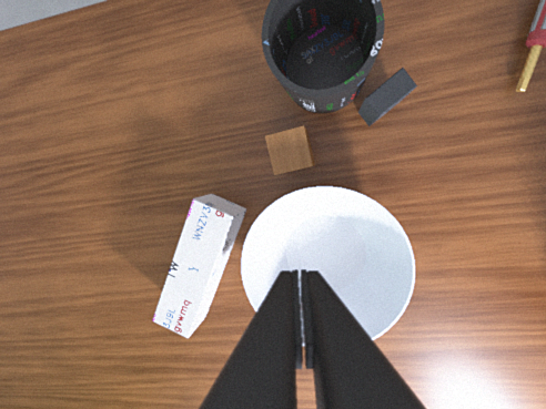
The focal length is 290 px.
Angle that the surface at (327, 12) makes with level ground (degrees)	89 deg
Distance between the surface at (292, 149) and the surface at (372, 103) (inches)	3.0 in
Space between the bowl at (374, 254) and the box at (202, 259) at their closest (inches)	0.9 in
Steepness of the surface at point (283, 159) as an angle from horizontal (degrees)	0 deg
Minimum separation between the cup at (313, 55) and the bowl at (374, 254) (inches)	2.6 in
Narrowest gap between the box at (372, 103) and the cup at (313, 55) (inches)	0.4 in
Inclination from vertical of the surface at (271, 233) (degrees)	37 deg
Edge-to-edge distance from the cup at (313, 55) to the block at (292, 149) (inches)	0.7 in
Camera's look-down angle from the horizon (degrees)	76 deg
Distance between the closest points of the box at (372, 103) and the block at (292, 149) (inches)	2.0 in
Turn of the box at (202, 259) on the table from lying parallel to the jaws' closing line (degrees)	67 deg
